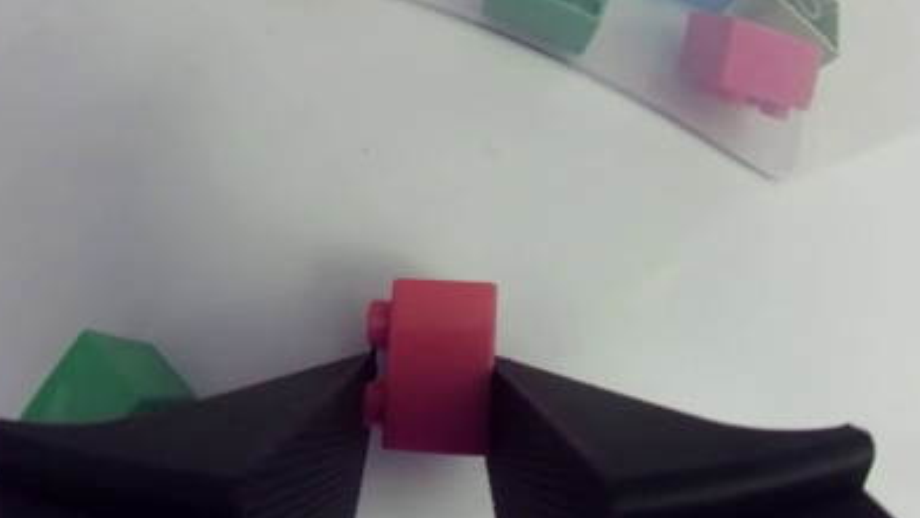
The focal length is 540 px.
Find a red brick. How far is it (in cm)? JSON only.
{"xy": [436, 368], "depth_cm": 9.5}
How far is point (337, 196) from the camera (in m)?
0.134
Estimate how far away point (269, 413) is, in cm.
6.3
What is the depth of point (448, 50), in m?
0.148
